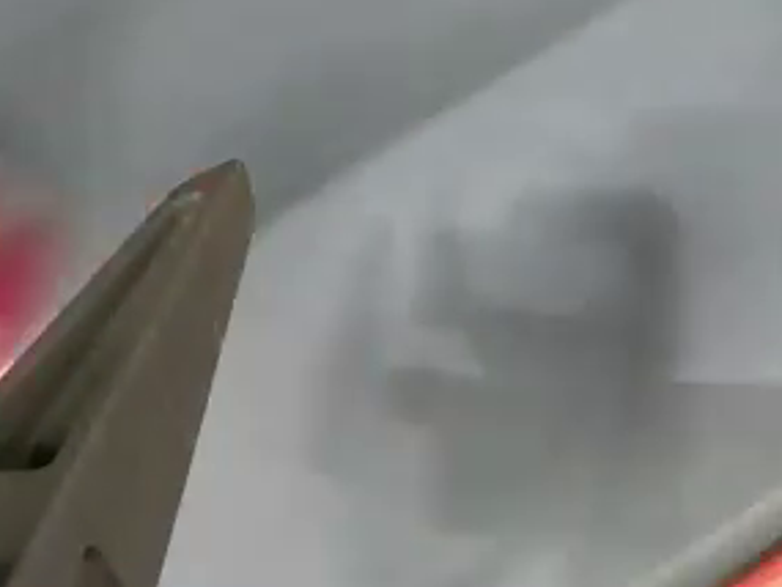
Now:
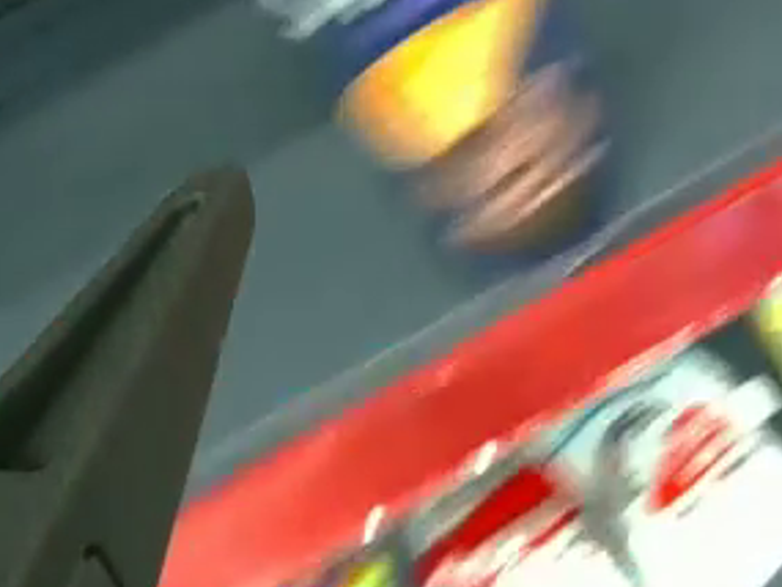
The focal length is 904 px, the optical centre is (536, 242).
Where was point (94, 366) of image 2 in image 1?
on the gripper
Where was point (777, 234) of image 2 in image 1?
out of view
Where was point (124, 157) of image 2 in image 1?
out of view
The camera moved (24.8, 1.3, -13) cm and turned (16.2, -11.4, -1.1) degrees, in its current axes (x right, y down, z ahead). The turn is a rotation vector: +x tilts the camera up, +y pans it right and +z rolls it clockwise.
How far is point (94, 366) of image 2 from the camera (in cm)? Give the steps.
In image 1: it moves with the camera, so can't triangulate
Estimated depth ≈ 8.8 cm
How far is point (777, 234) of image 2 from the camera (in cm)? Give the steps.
In image 1: out of view, so can't triangulate
Estimated depth ≈ 30.4 cm
